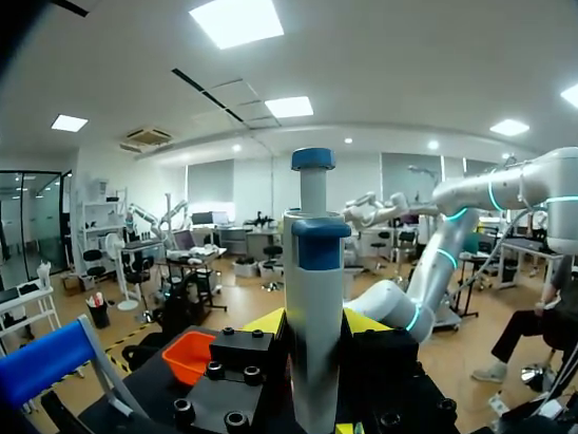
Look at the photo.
Prompt: How far into the scene is the surface at <300, 76>, counting from the camera?
A. 3.70 metres B. 1.21 metres C. 2.12 metres
Response: C

Prompt: please estimate depth for the surface at <220, 300>
A. 0.64 metres B. 5.71 metres C. 1.33 metres D. 2.76 metres
Response: D

Prompt: Judging from the image, how far is the surface at <321, 130> from the surface at <359, 219>?
A. 1.52 metres B. 2.51 metres C. 6.83 metres D. 4.14 metres
Response: B

Prompt: So is the surface at <450, 174> further from the camera than 2.6 metres, would you say?
A. Yes B. No
Response: A

Prompt: Tell me the distance between the camera and the surface at <478, 156>.
A. 7.40 metres B. 3.90 metres C. 14.02 metres
Response: B

Prompt: Compute the norm of the vector from the surface at <300, 76> to the surface at <450, 174>.
A. 4.62 metres B. 1.33 metres C. 2.48 metres D. 0.71 metres
Response: A

